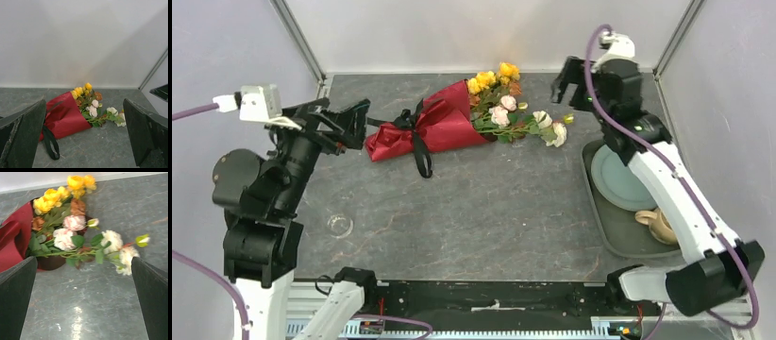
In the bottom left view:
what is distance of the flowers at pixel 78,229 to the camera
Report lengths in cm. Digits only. 46.4
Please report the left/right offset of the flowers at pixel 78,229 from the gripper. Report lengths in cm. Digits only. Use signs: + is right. -1.6
